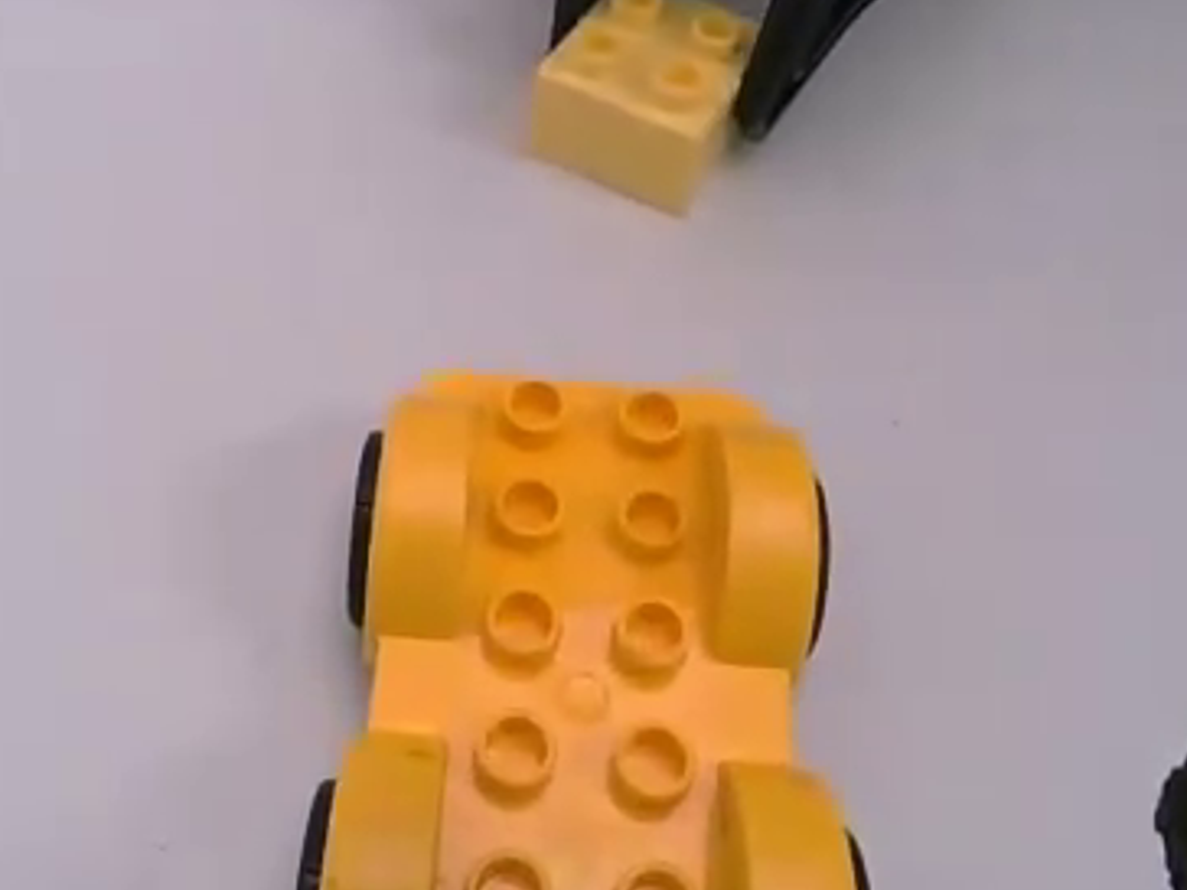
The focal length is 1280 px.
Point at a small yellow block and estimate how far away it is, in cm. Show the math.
Pixel: (637, 92)
Endpoints: (556, 52), (724, 123)
Size in the image = √((724 - 556)² + (123 - 52)²) = 182 px
Real size ≈ 3.2 cm
Distance = focal length · real size / size in the image = 1280 · 3.2 / 182 = 22.5 cm
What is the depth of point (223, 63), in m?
0.249
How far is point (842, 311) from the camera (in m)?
0.221
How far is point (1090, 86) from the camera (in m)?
0.263
